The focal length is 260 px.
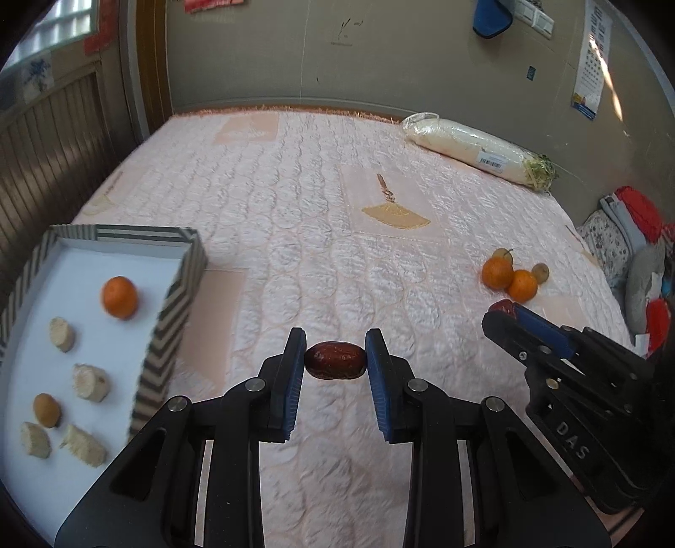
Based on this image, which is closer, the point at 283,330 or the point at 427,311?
the point at 283,330

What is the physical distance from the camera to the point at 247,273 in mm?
199

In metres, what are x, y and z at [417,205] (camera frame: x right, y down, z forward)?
(0.099, -0.083, 0.287)

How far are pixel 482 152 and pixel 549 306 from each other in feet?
0.913

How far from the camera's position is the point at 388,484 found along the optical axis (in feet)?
0.381

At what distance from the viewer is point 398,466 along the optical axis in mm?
124

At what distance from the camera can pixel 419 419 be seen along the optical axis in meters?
0.066

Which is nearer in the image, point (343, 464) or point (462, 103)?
point (343, 464)

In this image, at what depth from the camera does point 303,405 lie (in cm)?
14.4

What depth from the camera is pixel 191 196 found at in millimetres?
252

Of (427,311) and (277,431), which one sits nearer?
(277,431)

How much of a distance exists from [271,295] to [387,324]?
0.291 feet

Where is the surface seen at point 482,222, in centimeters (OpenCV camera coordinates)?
(19.0, -6.8, 29.0)

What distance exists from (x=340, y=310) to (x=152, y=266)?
167mm

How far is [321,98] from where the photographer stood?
562 millimetres

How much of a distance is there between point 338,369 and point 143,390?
0.358 ft

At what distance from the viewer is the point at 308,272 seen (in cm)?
20.7

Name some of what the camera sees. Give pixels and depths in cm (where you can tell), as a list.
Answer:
- striped box [179, 291]: 15.2 cm
- small brown fruit [47, 410]
- dark red jujube [336, 366]: 11.1 cm
